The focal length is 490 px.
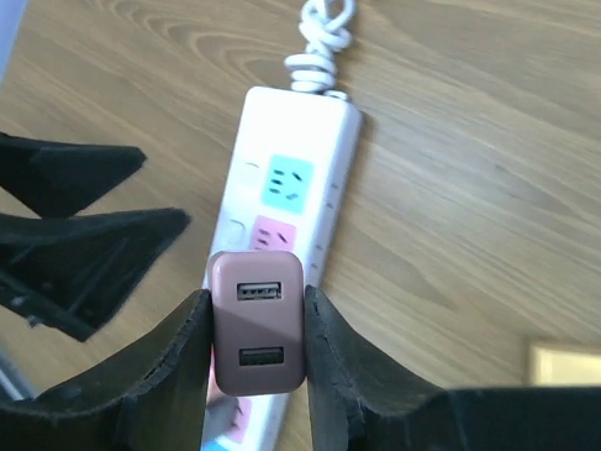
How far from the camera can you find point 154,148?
0.42 metres

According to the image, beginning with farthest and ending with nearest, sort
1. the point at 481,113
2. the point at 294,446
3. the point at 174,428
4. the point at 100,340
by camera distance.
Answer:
the point at 100,340 → the point at 294,446 → the point at 481,113 → the point at 174,428

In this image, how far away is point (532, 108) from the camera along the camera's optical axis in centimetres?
28.7

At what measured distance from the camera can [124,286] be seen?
25.5cm

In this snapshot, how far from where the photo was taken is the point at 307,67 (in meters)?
0.33

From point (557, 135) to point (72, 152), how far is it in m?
0.28

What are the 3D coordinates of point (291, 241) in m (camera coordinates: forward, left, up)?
(0.322, 0.006, -0.011)

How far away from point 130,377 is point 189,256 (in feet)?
1.07

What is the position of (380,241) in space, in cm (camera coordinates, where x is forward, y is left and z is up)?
(32.6, -5.3, -1.1)

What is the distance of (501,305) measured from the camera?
29.0 centimetres

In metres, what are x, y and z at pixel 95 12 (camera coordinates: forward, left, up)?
(0.468, 0.200, 0.207)

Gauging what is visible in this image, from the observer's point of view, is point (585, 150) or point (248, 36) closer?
point (585, 150)

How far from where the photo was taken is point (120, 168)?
1.016 feet

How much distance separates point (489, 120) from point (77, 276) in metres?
0.25

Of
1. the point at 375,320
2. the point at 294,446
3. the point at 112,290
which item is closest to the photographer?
the point at 112,290

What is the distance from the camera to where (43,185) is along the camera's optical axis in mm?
288

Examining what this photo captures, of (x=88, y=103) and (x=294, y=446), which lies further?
(x=88, y=103)

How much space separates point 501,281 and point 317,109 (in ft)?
0.51

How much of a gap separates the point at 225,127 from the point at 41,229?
203 mm

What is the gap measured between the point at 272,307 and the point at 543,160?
217mm

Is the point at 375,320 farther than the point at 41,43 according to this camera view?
No

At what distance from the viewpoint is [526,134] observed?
0.945 ft

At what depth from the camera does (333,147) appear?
311 millimetres
